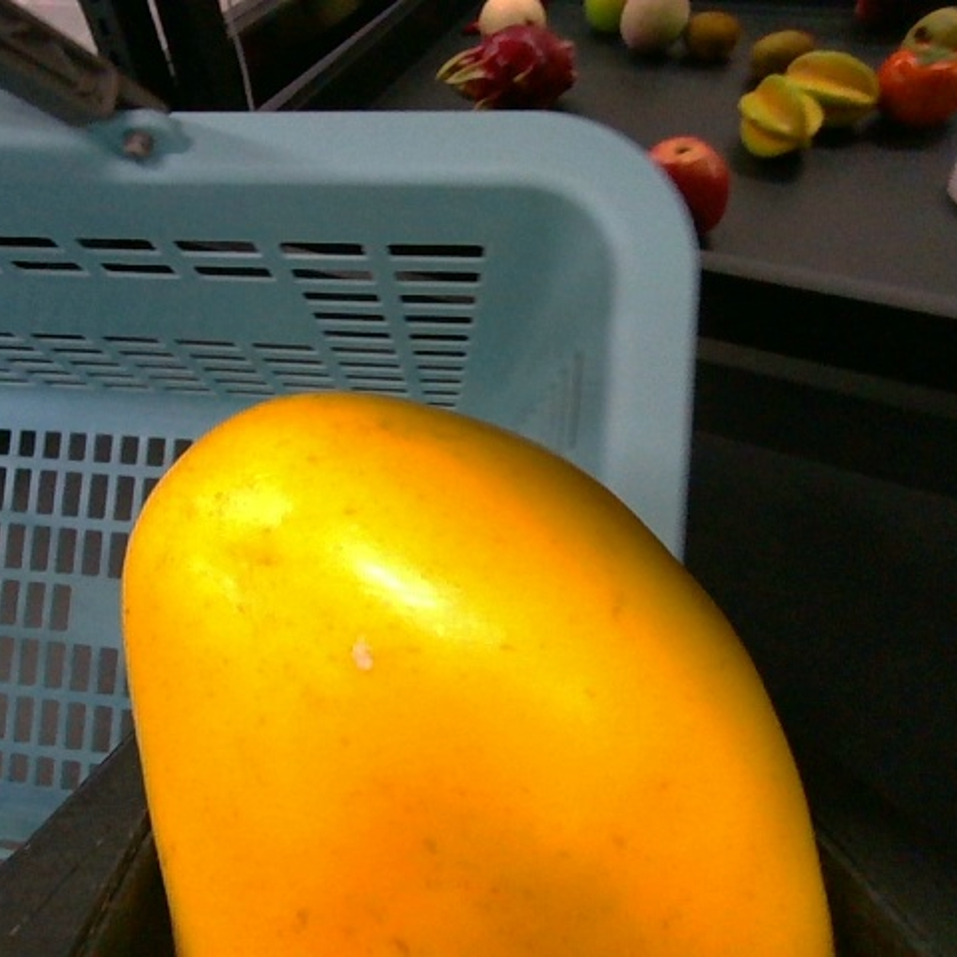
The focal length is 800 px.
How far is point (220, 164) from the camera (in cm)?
19.0
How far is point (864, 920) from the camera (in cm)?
6.5
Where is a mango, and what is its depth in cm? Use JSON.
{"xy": [453, 698], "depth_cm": 6.0}
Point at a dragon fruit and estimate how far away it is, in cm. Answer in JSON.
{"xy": [513, 66], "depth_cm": 88.4}
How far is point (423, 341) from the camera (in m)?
0.264
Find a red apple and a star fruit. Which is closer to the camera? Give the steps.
Red apple: pixel (696, 178), depth: about 72.3 cm
Star fruit: pixel (802, 110), depth: about 80.8 cm
Comparison: 72.3 < 80.8
Closer to the camera: red apple
